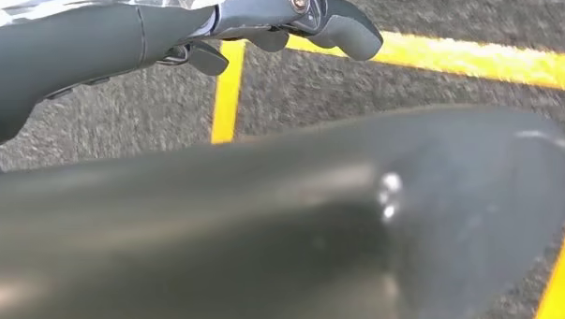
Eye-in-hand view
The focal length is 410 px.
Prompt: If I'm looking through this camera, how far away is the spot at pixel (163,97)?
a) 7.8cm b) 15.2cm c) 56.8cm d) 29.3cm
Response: c

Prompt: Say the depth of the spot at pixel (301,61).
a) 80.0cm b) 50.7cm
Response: b

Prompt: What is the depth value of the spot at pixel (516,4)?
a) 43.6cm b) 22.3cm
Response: a

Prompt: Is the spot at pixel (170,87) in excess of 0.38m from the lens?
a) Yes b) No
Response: a

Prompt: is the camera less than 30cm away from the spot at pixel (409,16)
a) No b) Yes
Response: a

